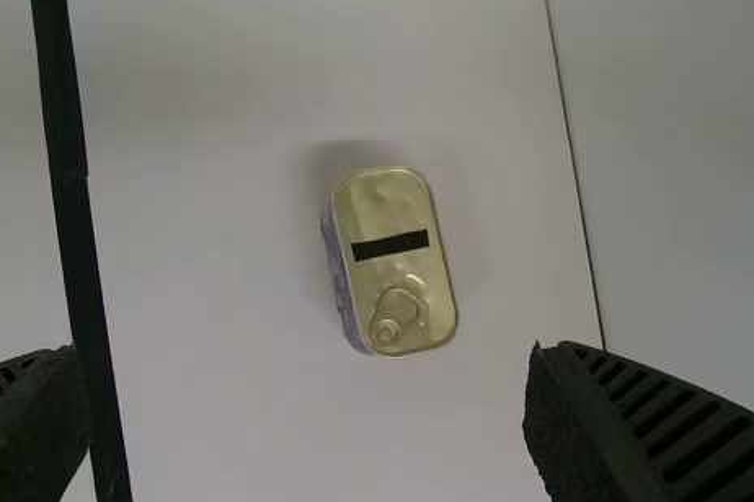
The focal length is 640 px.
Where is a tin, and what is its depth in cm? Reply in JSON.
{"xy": [395, 264], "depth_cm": 34.2}
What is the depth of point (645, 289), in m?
0.384
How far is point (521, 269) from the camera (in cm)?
40.9
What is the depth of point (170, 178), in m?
0.362
